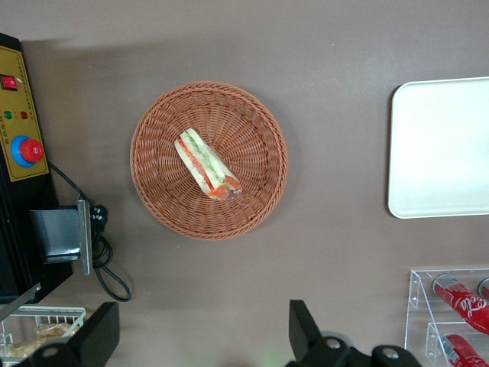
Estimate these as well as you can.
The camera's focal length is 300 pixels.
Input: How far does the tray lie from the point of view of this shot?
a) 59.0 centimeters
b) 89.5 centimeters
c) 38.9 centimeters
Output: a
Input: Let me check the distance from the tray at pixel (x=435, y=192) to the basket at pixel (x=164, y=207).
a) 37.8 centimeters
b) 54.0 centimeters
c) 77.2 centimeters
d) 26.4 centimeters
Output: b
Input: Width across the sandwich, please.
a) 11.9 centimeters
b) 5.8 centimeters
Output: b
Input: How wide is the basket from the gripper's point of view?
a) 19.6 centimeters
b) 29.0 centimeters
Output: b
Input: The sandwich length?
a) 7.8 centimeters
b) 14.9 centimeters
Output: b
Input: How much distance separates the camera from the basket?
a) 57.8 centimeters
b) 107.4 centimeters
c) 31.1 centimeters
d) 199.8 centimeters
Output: a
